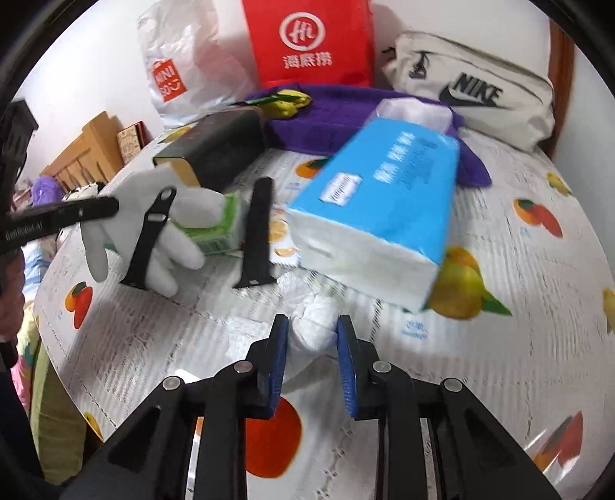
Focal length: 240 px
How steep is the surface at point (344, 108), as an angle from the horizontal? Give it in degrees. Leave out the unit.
4

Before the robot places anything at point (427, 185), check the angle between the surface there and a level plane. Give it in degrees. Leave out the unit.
4

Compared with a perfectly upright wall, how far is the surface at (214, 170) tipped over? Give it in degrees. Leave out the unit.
1

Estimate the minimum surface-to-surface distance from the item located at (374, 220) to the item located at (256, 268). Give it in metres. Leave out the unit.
0.02

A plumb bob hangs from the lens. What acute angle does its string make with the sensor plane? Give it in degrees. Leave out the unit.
51

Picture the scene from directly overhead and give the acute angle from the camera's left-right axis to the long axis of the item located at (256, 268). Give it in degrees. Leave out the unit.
89

